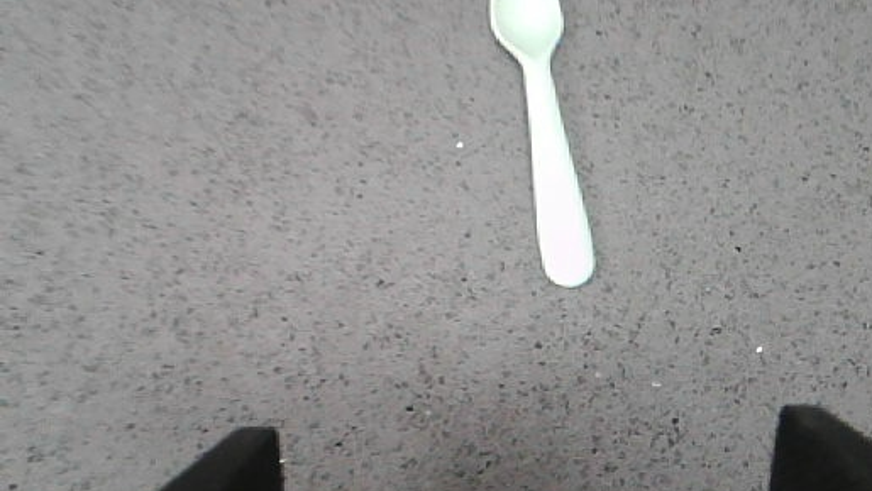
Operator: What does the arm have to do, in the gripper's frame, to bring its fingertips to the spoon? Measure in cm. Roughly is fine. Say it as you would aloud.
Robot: right by one centimetre, then up by four centimetres, then forward by twenty-eight centimetres
